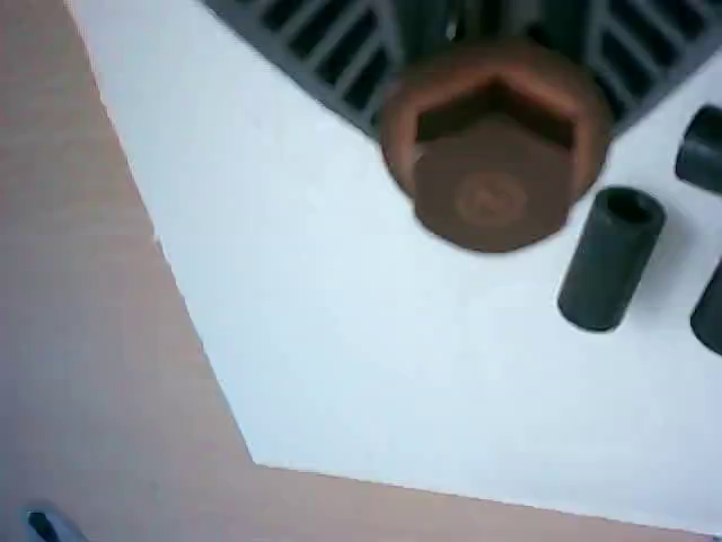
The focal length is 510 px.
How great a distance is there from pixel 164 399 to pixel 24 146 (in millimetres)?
140

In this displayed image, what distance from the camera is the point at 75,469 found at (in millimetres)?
200

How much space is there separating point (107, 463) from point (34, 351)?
0.055 meters

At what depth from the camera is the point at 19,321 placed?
213mm

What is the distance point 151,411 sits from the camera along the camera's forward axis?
22.0cm

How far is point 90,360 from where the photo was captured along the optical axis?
21.9 centimetres

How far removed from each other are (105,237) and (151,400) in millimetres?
84

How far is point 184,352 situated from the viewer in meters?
0.240

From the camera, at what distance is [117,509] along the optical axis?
204 mm

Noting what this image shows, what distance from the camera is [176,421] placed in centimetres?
22.2

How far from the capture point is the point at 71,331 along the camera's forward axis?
0.221m

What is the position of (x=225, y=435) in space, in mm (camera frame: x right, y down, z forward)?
(-61, 73, 229)

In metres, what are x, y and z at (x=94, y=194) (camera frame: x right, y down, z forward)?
(-0.132, -0.038, 0.253)

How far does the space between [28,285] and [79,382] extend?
0.162 ft
